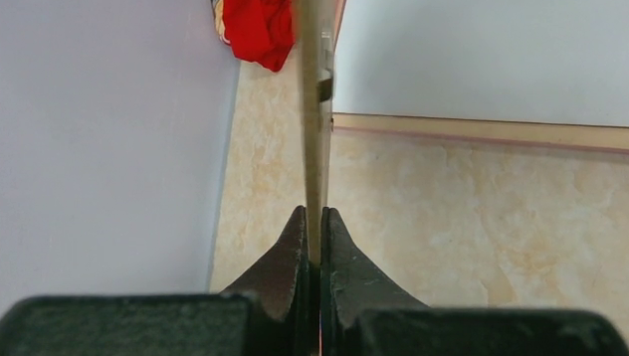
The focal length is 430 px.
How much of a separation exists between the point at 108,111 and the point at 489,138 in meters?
0.514

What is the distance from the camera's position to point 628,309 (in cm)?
34.1

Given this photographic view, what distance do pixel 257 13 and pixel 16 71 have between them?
1.071 feet

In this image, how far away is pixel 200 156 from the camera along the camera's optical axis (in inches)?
28.79

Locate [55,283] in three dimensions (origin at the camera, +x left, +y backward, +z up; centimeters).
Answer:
(34.6, -57.6, -14.1)

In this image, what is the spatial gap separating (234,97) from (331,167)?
28.0cm

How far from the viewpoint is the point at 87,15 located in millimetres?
596

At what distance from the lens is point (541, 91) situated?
0.408 m

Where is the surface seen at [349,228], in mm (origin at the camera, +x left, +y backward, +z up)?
(-44, -538, -62)

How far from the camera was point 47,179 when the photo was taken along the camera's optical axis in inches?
22.32

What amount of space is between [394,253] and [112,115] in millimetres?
445

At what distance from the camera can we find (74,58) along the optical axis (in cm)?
58.6

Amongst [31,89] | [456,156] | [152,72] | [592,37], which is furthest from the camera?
[152,72]

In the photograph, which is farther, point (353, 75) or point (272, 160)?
point (272, 160)

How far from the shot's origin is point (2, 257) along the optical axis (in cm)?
53.3

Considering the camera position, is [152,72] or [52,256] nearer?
[52,256]

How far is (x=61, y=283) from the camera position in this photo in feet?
1.908

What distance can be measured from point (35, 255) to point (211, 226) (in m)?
0.258

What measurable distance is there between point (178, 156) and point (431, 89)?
420 mm

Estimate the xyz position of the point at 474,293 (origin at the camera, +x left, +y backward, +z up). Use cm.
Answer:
(-15.8, -42.5, -11.4)

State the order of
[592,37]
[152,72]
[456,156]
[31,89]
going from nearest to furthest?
[592,37]
[456,156]
[31,89]
[152,72]

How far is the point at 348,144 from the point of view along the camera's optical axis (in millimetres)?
560
